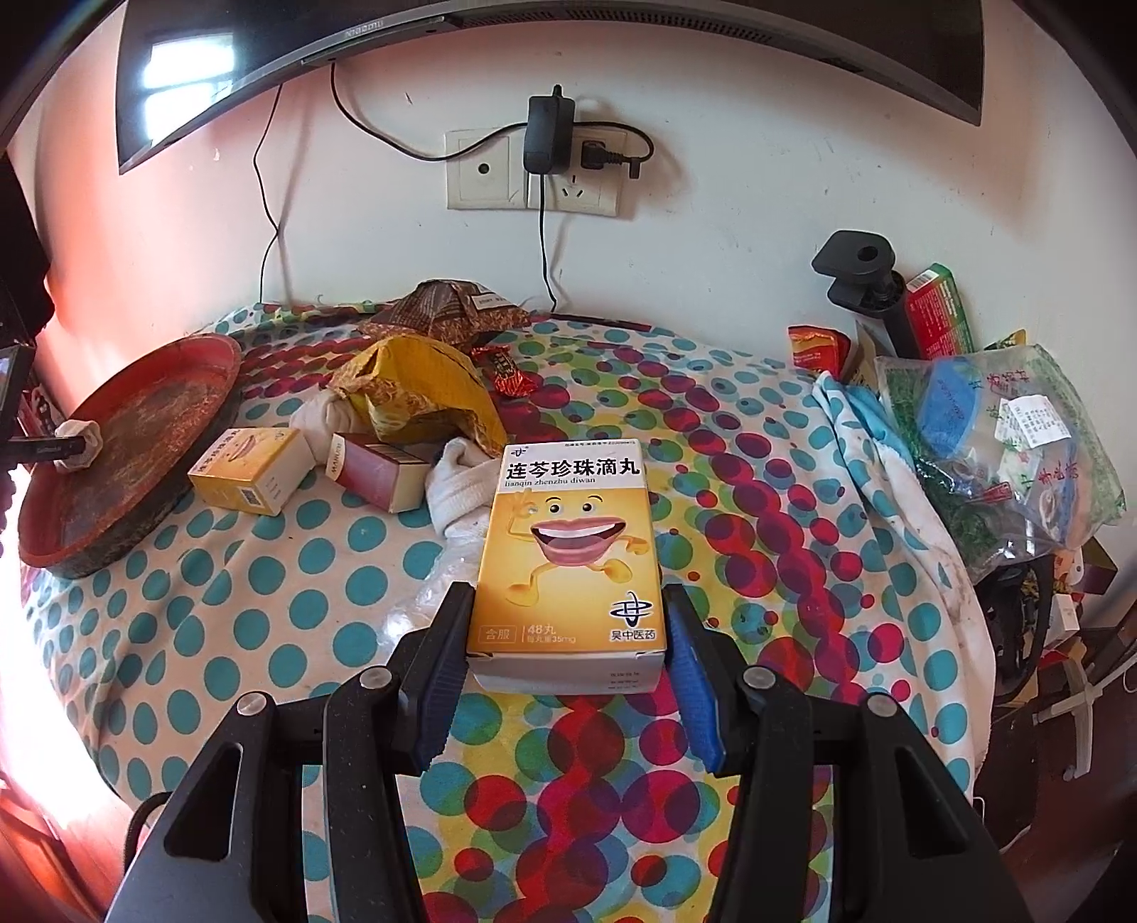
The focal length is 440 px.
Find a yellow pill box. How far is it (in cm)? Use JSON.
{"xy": [566, 616], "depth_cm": 10.4}
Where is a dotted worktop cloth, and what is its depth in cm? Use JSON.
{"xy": [566, 809], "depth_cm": 14.0}
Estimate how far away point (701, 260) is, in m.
0.36
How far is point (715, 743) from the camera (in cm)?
6.2
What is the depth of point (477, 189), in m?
0.34
